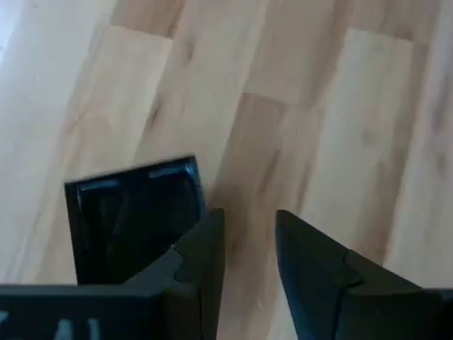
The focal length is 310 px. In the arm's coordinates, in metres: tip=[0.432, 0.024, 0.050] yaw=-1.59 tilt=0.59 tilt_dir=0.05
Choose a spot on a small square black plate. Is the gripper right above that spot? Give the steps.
Small square black plate: pixel (135, 222)
Going straight down, the gripper lands at: (251, 231)
Offset right in the image ≈ -0.055 m
Offset up in the image ≈ 0.004 m
Image right, in the arm's axes = (cos(yaw), sin(yaw)) = (cos(-1.59), sin(-1.59)) = (-0.019, -1.000)
Image up, in the arm's axes = (-sin(yaw), cos(yaw)) = (1.000, -0.019)
Move = offset right × image right + offset up × image up = -0.055 × (-0.019, -1.000) + 0.004 × (1.000, -0.019) = (0.005, 0.055) m
Target = tip + move = (0.432, 0.024) + (0.005, 0.055) = (0.437, 0.079) m
Distance to move = √(0.005² + 0.055²) = 0.055 m
Lined up (within 0.02 m)? 0.055 ≥ 0.02, so no
